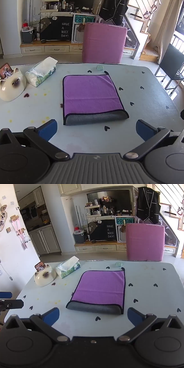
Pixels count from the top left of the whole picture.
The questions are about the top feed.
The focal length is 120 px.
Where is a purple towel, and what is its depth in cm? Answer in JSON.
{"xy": [91, 94], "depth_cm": 61.3}
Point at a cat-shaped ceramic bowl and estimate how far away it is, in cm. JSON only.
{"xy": [10, 86], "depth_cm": 45.0}
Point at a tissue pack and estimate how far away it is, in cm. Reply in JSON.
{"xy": [41, 73], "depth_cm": 57.6}
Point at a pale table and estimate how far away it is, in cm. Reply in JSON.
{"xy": [153, 97], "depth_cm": 69.0}
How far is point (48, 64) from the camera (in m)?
0.617
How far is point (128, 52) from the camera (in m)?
2.505
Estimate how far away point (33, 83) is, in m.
0.567
